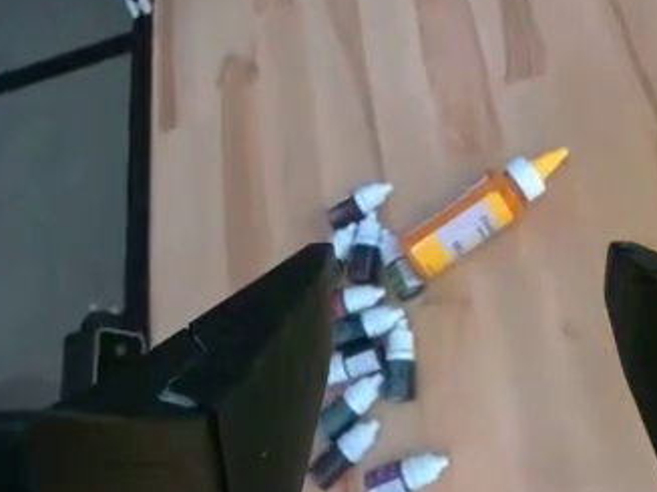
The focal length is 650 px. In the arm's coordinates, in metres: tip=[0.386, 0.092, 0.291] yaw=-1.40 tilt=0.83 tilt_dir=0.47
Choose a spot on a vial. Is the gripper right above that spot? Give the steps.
Vial: pixel (352, 444)
Going straight down, the gripper lands at: (604, 405)
Error right in the picture ≈ -0.144 m
Error up in the picture ≈ -0.020 m
Picture right, in the arm's axes = (cos(yaw), sin(yaw)) = (cos(-1.40), sin(-1.40)) = (0.170, -0.985)
Picture up, in the arm's axes = (-sin(yaw), cos(yaw)) = (0.985, 0.170)
Move = error right × picture right + error up × picture up = -0.144 × (0.170, -0.985) + (-0.020) × (0.985, 0.170) = (-0.044, 0.138) m
Target = tip + move = (0.386, 0.092) + (-0.044, 0.138) = (0.342, 0.230) m
Length of the move = √((-0.044)² + 0.138²) = 0.145 m
Lined up (within 0.02 m)? 0.145 ≥ 0.02, so no
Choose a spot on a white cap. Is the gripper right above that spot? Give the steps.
White cap: pixel (521, 171)
Going straight down, the gripper lands at: (604, 405)
Error right in the picture ≈ -0.033 m
Error up in the picture ≈ 0.136 m
Picture right, in the arm's axes = (cos(yaw), sin(yaw)) = (cos(-1.40), sin(-1.40)) = (0.170, -0.985)
Picture up, in the arm's axes = (-sin(yaw), cos(yaw)) = (0.985, 0.170)
Move = error right × picture right + error up × picture up = -0.033 × (0.170, -0.985) + 0.136 × (0.985, 0.170) = (0.128, 0.056) m
Target = tip + move = (0.386, 0.092) + (0.128, 0.056) = (0.514, 0.148) m
Length of the move = √(0.128² + 0.056²) = 0.140 m
Lined up (within 0.02 m)? 0.140 ≥ 0.02, so no
